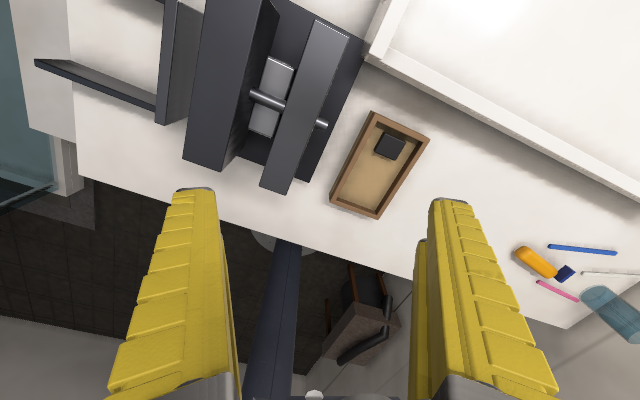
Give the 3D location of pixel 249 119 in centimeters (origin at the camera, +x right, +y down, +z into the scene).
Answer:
(-10.1, -11.5, 33.6)

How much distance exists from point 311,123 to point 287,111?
0.031 metres

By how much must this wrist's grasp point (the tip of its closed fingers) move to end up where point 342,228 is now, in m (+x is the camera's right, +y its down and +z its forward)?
(0.049, 0.051, 0.387)

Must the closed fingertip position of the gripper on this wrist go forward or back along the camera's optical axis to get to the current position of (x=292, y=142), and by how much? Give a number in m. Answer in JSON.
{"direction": "forward", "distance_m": 0.145}

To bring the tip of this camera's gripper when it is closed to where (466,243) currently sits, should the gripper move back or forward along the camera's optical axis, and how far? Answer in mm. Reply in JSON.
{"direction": "back", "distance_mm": 48}

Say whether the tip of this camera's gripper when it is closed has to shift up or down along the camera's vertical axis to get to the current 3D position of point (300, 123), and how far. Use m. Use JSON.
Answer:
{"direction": "up", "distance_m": 0.105}

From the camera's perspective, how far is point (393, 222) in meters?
0.528

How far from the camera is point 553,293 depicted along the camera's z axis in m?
0.652

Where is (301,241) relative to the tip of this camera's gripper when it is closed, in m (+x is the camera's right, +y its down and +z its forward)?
(-0.045, 0.083, 0.403)

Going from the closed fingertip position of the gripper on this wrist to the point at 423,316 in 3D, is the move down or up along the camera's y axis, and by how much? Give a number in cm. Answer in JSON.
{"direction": "down", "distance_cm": 3.7}

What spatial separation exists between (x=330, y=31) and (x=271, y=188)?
0.191 meters

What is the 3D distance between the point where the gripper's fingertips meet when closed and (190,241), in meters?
0.076

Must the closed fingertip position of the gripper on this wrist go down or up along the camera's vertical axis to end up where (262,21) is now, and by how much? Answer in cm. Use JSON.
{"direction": "up", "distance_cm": 20.2}

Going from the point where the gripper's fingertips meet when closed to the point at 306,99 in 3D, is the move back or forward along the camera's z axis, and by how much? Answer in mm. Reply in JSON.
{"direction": "forward", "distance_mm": 121}

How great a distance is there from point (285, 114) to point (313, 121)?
3.3 centimetres

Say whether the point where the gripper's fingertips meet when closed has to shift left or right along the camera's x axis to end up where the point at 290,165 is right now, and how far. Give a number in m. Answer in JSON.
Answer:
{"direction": "left", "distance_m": 0.040}

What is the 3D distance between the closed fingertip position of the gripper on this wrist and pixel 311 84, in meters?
0.182

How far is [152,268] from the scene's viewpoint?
0.076m

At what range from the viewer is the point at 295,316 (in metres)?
0.910

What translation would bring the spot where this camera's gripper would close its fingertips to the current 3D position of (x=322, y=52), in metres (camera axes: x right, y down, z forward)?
(0.001, -0.168, 0.099)
